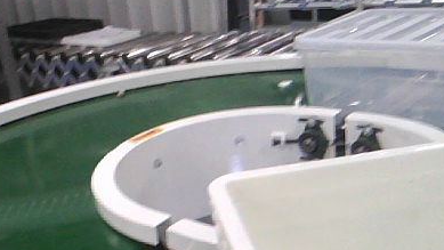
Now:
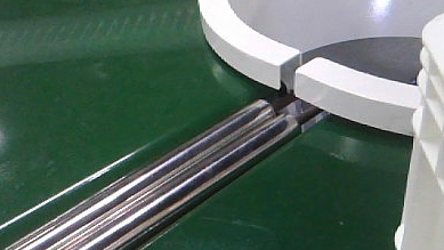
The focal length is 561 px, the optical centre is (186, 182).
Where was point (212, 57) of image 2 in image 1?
[105, 226]
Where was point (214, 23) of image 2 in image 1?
[104, 201]
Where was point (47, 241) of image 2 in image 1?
out of view
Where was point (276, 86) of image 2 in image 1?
[155, 242]
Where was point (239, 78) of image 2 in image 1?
[126, 240]
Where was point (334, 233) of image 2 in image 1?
out of view
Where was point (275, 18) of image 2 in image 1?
[157, 197]
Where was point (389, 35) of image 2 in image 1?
hidden
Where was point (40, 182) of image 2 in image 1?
out of view
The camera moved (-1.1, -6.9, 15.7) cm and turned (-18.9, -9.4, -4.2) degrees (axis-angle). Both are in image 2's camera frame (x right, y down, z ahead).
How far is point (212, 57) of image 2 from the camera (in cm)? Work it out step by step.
In image 1: (105, 226)
Lens distortion: small
Without the rotation = (105, 226) rotated by (18.9, 9.4, 4.2) degrees = (201, 35)
Disparity in y = 35 − 57 = -22 px
Pixels from centre = 35 − 182 = -147 px
Depth = (focal length × move down − pixels from centre × move ahead) / disparity = (561 × (-6.9) − (-147) × 15.7) / (-22) = (-3870.9 − (-2307.9)) / (-22) = -1563 / (-22) = 71.0 cm
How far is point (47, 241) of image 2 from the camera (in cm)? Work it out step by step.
In image 1: out of view, so can't triangulate
Depth ≈ 51.4 cm
